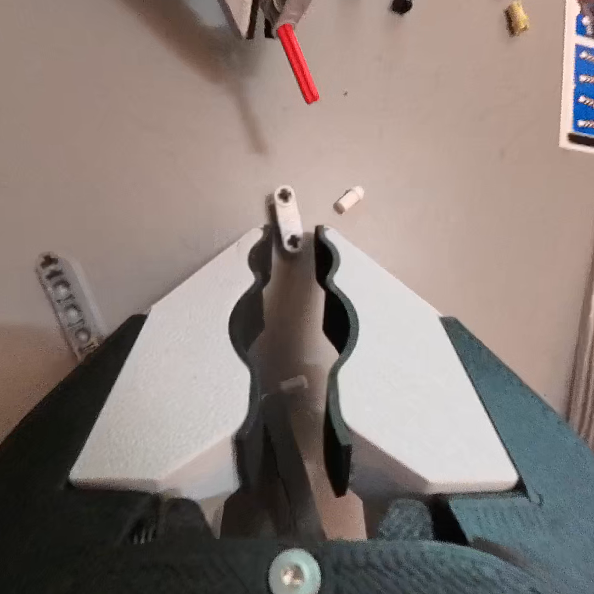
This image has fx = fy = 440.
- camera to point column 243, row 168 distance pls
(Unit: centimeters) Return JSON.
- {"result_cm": 15.4}
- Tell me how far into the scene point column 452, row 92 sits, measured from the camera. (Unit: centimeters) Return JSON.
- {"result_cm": 17.2}
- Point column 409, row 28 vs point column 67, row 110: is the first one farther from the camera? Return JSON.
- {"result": true}
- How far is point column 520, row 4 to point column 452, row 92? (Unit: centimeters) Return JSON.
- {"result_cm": 4.8}
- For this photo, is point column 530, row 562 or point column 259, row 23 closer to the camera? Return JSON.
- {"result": "point column 530, row 562"}
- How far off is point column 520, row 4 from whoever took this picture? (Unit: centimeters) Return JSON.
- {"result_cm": 17.4}
